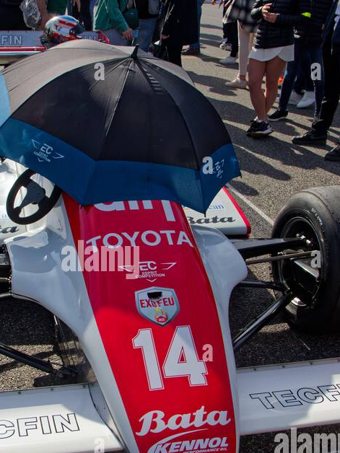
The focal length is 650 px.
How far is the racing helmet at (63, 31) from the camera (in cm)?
481.6
